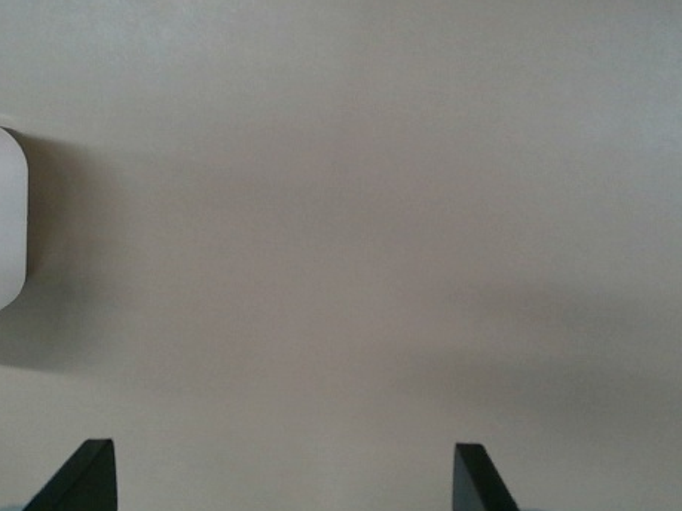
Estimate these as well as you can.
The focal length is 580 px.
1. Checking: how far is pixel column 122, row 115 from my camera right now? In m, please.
0.570 meters
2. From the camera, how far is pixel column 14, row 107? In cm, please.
57.2 centimeters
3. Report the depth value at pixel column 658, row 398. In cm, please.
61.7 centimeters
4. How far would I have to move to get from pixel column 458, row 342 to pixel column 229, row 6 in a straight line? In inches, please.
16.1 inches
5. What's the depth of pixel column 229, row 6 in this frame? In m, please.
0.544 meters
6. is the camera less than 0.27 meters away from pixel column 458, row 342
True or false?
false
